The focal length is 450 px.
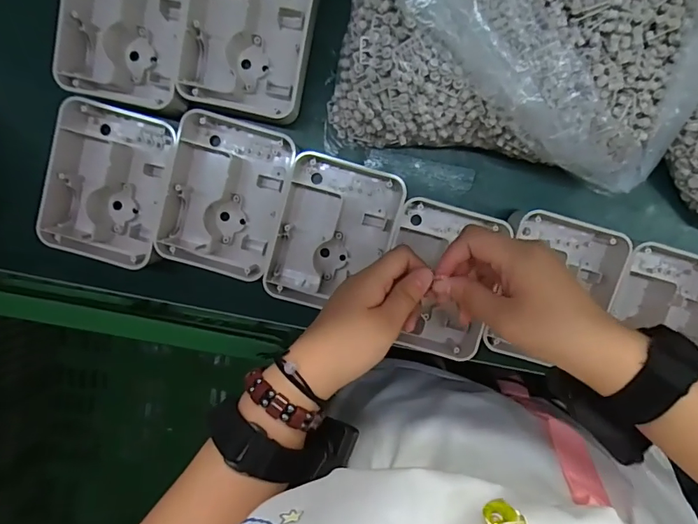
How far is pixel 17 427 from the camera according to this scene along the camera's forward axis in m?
0.681

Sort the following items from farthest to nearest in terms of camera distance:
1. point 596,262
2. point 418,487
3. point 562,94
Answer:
point 596,262 → point 562,94 → point 418,487

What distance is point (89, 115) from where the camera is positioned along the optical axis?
39.6cm

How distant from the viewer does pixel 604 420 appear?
11.42 inches

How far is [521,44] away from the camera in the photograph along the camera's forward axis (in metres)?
0.321

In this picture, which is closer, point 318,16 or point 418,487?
point 418,487

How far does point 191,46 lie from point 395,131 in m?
0.184

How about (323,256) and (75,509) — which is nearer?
(323,256)

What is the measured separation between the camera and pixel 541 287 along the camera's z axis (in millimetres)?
260

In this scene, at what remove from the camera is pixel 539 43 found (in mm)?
323

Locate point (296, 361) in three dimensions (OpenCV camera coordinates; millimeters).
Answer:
(-32, 61, 278)

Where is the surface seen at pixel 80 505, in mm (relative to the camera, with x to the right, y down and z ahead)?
(-474, 431, 797)

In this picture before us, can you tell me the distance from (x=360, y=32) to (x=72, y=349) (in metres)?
0.717

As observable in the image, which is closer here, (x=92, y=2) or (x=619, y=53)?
(x=619, y=53)

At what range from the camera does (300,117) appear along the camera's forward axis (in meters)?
0.411

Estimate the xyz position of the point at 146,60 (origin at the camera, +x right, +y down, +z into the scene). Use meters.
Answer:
(-0.181, -0.179, 0.403)

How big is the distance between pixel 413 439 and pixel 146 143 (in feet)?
1.116

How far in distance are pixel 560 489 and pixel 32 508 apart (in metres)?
0.808

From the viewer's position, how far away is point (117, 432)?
81.2 cm

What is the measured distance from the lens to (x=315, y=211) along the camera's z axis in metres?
0.425

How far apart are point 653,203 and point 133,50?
49.3 cm

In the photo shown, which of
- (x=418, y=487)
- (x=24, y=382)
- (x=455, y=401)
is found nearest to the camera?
(x=418, y=487)

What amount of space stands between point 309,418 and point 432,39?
270 mm
